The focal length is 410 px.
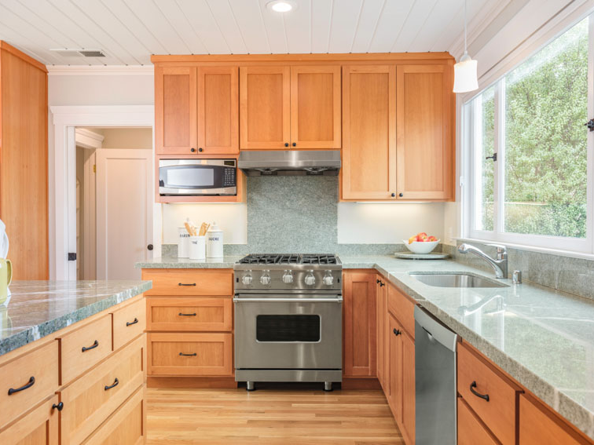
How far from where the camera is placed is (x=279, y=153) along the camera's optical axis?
3.15 meters

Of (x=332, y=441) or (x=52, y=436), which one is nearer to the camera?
(x=52, y=436)

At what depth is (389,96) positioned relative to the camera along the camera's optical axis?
10.5 feet

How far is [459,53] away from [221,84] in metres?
1.79

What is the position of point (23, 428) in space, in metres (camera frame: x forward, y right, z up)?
(1.08, -0.72, -0.54)

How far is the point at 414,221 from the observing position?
11.5ft

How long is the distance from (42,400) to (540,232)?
2.29 meters

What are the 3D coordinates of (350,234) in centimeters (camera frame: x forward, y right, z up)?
(353, 45, -10)

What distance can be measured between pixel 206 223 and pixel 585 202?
2517 millimetres

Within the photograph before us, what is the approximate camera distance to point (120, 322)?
5.50 feet

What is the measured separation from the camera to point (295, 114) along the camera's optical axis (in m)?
3.20

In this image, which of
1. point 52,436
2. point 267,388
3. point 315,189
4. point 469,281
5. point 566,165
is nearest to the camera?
point 52,436

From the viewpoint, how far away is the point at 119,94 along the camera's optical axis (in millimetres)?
3543

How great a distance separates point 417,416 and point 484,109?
2.09 metres

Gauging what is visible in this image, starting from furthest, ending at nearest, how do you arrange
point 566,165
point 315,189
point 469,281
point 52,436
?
point 315,189 → point 469,281 → point 566,165 → point 52,436

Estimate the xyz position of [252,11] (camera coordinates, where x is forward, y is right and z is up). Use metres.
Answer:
(2.52, -0.27, 1.29)

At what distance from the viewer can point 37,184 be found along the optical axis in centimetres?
337

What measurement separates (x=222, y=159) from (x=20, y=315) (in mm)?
2129

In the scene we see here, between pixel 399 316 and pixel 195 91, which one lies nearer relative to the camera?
pixel 399 316

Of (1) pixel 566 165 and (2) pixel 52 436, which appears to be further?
(1) pixel 566 165

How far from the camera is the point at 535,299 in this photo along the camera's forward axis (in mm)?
1621

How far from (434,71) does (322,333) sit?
2.16m

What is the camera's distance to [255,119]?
321 centimetres
